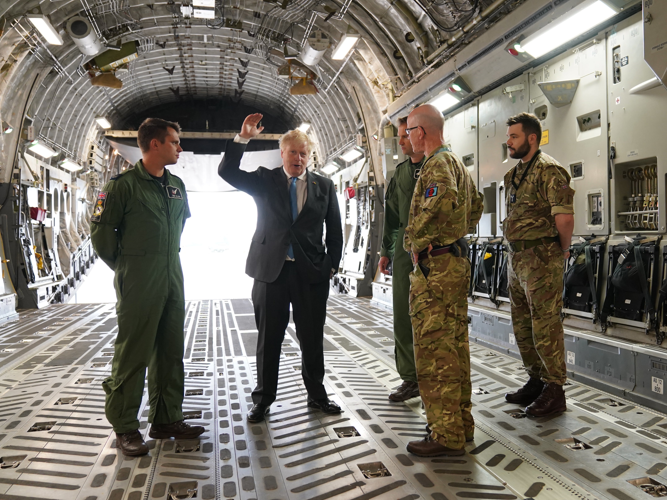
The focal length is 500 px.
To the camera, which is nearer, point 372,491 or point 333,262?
point 372,491

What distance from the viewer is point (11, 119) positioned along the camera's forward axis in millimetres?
9945

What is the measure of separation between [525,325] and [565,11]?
3095 millimetres

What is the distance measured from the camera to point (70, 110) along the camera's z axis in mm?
13393

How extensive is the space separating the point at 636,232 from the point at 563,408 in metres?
1.82

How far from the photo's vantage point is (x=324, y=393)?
3727 mm

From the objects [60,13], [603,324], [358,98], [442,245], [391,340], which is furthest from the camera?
[358,98]

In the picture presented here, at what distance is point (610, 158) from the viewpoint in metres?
4.56

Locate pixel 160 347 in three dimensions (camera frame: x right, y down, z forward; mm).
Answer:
(-1115, 629, 3289)

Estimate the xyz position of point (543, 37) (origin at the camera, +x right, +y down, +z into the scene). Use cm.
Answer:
(218, -221, 504)

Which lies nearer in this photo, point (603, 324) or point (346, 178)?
point (603, 324)

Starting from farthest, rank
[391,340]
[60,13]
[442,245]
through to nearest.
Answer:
[60,13] → [391,340] → [442,245]

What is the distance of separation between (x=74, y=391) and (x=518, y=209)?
399cm

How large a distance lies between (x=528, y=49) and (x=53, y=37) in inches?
311

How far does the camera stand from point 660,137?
4.02 metres

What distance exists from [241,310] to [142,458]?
664cm

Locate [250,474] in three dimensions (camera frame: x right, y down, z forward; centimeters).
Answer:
(-44, 120, 269)

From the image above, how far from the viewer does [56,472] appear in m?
2.78

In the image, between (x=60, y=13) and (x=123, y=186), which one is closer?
(x=123, y=186)

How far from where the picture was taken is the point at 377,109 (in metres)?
10.6

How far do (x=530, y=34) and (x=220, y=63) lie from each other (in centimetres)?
1104

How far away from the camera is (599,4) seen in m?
4.28

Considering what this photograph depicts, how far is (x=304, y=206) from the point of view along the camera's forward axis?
3652 millimetres
